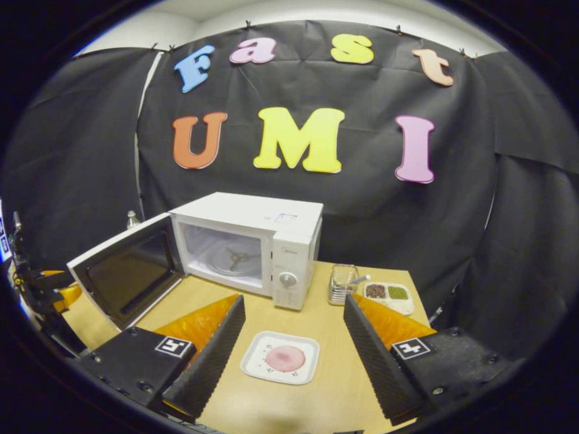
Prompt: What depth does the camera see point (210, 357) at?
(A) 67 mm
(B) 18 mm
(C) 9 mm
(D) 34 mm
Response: A

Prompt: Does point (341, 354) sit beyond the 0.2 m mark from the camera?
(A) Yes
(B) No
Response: A

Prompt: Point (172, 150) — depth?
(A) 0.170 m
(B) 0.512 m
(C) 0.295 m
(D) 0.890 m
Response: D

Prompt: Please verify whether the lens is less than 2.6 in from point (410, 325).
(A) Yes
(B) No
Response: B

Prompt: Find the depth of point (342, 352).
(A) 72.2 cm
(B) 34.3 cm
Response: B

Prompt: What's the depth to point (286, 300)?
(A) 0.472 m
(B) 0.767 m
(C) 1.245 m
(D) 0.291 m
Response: A

